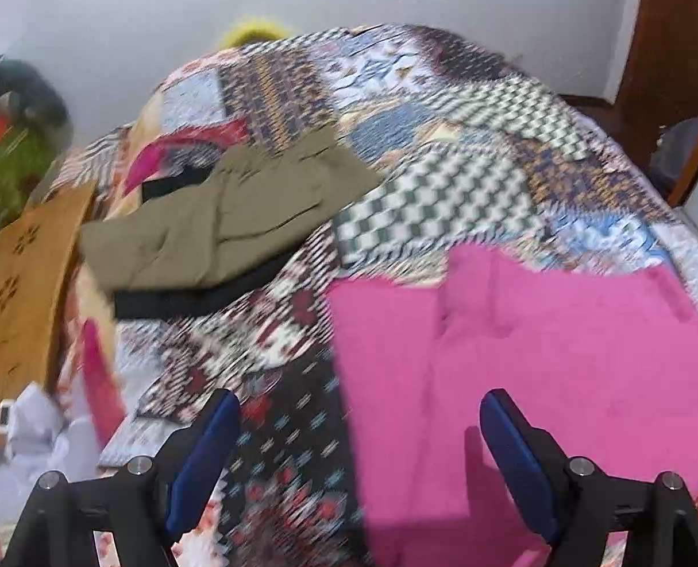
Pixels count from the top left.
The spot at (x=421, y=384) vs the spot at (x=471, y=469): is the first one nearer the camera? Answer in JSON. -> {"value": false}
Could you check which is nearer to the camera, the spot at (x=121, y=346) or the spot at (x=503, y=82)? Answer in JSON. -> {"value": "spot at (x=121, y=346)"}
Determine whether the spot at (x=397, y=394) or the spot at (x=92, y=94) is closer to the camera. Answer in JSON. -> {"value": "spot at (x=397, y=394)"}
Depth reading at the spot at (x=431, y=174) (centimeters)? No need to be exact. Answer in JSON. -> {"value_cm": 30}
